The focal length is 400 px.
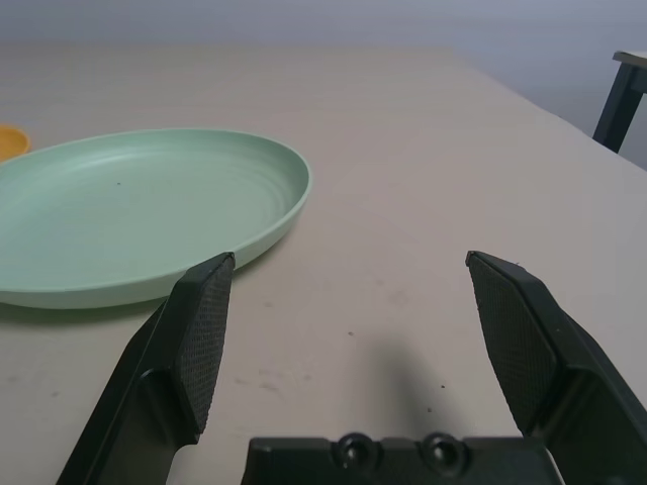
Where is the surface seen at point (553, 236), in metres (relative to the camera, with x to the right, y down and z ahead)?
(0.144, -0.003, 0.241)

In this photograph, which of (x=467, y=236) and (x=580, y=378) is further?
(x=467, y=236)

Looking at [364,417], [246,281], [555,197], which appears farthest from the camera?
[555,197]

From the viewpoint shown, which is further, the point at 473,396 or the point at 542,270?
the point at 542,270

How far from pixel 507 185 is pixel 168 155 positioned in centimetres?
26.7

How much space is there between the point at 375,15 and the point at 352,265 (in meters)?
0.70

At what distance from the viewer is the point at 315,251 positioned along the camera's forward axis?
23.0 cm

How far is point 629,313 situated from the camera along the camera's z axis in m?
0.19

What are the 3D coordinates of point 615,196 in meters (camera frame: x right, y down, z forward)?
(0.212, -0.033, 0.281)

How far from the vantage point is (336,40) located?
0.76 m

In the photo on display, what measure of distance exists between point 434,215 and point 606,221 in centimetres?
10.9

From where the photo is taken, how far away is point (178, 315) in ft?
0.30

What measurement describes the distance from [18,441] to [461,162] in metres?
0.33

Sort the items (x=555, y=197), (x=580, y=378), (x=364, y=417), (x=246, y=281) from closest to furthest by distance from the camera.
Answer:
1. (x=580, y=378)
2. (x=364, y=417)
3. (x=246, y=281)
4. (x=555, y=197)

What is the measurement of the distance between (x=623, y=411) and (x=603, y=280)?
0.558 feet

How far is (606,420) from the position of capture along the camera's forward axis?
7.1 cm

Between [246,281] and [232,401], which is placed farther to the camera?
[246,281]

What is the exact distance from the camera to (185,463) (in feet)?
0.43

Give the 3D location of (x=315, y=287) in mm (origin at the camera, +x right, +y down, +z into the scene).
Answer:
(-1, 23, 205)

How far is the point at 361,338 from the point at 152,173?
21.4cm

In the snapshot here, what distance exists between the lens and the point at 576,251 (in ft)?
0.75

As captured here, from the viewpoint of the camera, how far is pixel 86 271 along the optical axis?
204mm

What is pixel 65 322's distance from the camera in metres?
0.18
